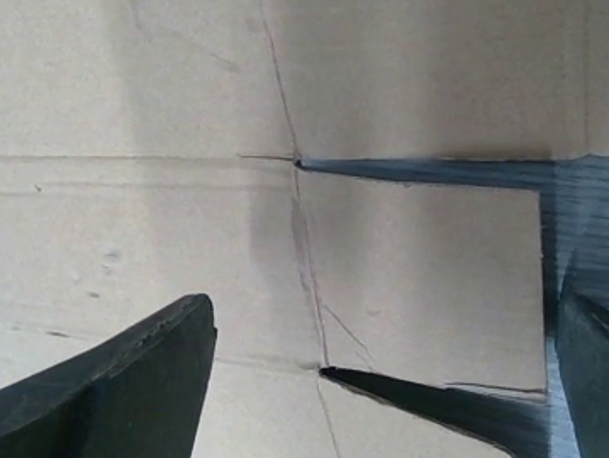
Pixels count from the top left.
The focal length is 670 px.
Q: Please tell me the depth of the spot at pixel x=257, y=177 as seen from the camera. Tell me briefly.
A: Around 0.166 m.
Q: What's the z-distance of the spot at pixel x=519, y=377 from the camera? Tell me briefly.
A: It's 0.161 m away.
Q: Let me check the distance from the spot at pixel x=41, y=268 to the spot at pixel x=55, y=413. Tell me briefly.
A: Estimated: 0.149 m.
Q: Which is farther from the spot the photo was taken from, the spot at pixel x=55, y=413 or the spot at pixel x=56, y=206? Tell me briefly.
A: The spot at pixel x=56, y=206 is more distant.
